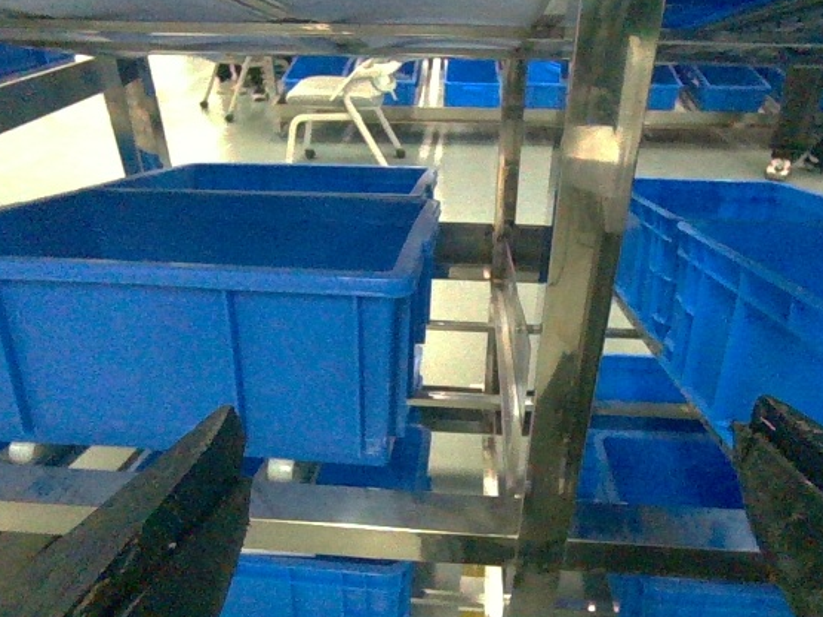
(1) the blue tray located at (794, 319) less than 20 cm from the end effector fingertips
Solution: No
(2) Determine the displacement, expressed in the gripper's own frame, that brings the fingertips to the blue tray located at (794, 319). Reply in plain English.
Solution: Measured from the fingertips in the tool frame, the blue tray located at (794, 319) lies 25.3 cm right, 17.4 cm down and 29.3 cm forward.
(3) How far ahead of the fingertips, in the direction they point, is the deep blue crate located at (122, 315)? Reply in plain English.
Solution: In the pointing direction, the distance still to close between the jaws and the deep blue crate located at (122, 315) is 31.4 cm.
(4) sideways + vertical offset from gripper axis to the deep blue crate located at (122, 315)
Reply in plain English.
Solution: The in-plane displacement from the gripper axis to the deep blue crate located at (122, 315) amounts to 25.4 cm left and 18.2 cm down.
